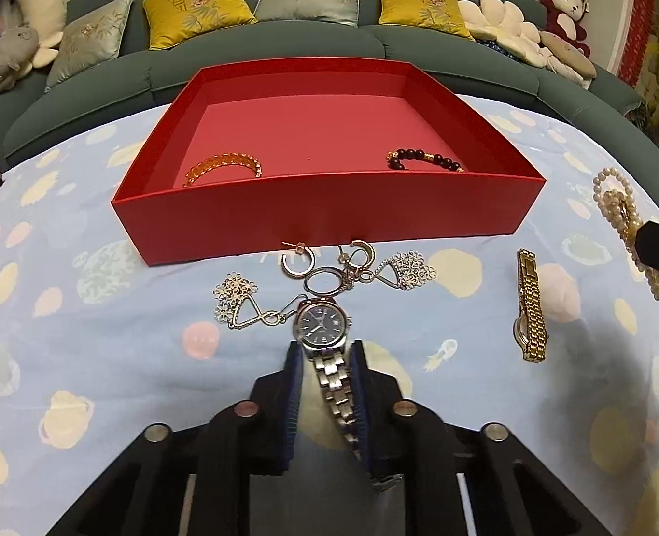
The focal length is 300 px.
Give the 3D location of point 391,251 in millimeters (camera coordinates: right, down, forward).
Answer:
(34, -9, 163)

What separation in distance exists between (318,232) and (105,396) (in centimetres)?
13.7

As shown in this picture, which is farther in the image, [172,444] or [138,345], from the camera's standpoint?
[138,345]

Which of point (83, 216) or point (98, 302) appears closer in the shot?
point (98, 302)

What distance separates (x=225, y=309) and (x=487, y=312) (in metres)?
0.133

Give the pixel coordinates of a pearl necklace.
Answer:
[627, 224]

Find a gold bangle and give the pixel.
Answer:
[224, 169]

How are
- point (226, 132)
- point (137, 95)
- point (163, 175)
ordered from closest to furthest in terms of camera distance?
point (163, 175) < point (226, 132) < point (137, 95)

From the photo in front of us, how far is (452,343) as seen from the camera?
0.130 meters

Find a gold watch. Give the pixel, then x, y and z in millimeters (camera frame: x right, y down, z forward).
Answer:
[530,304], at (115, 20, 143)

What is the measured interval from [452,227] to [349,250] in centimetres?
6.3

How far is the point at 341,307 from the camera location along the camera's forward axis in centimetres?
14.0

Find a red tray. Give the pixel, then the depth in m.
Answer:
(328, 210), 0.142 m

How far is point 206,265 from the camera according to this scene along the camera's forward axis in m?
0.152

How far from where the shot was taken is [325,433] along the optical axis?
104 millimetres

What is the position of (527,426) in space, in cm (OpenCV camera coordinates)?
(9.3, 7.3, 10.3)

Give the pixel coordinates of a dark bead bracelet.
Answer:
[420,154]

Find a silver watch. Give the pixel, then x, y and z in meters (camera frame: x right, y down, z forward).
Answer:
(320, 324), at (-0.004, 0.024, 0.125)

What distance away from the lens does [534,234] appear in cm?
18.3

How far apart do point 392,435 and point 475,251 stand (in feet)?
0.438

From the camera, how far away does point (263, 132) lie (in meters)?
0.243

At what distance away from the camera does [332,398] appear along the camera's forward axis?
11.1 cm

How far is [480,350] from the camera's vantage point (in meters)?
0.128
